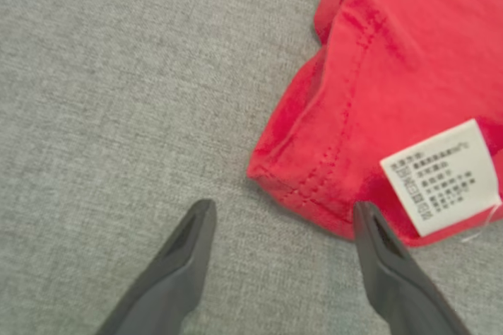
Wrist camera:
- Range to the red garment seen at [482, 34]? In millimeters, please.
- Roughly 170 millimeters from the viewpoint.
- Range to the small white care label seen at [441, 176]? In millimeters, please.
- Roughly 95 millimeters from the viewpoint.
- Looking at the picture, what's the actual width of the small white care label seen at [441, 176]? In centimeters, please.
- Somewhere near 2.6 centimeters.
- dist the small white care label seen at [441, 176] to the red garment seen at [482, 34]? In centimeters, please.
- roughly 12.1 centimeters
